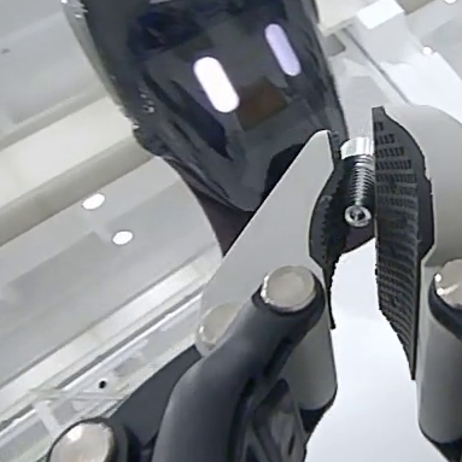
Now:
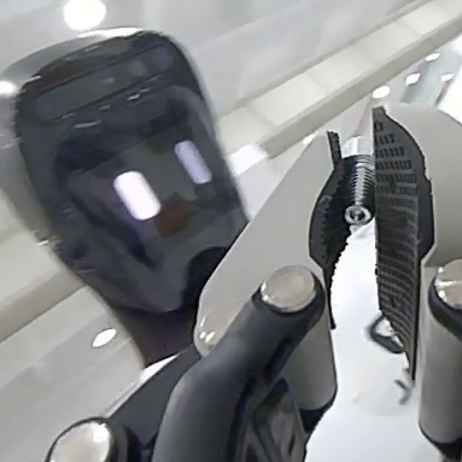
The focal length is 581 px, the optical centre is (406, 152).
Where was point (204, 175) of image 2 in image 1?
[293, 65]
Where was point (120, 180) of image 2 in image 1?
[199, 65]
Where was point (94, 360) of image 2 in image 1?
hidden
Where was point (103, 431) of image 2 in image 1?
on the gripper
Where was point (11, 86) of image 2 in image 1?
out of view
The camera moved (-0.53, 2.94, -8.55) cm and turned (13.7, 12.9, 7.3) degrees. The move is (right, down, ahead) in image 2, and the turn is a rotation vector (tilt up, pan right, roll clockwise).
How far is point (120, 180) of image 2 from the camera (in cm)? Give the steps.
In image 1: (199, 65)
Lens distortion: small
Without the rotation = (199, 65) rotated by (-13.7, -12.9, -7.3) degrees = (35, 242)
Parallax in x = 35 - 120 = -85 px
Pixels from centre = 35 - 406 = -371 px
Depth = (focal length × move right - pixels from centre × move ahead) / parallax = (581 × (-0.53) - (-371) × (-8.55)) / (-85) = (-307.93 - 3172.05) / (-85) = -3479.98 / (-85) = 40.9 cm
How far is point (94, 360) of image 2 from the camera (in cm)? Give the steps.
In image 1: hidden, so can't triangulate
Depth ≈ 533.8 cm
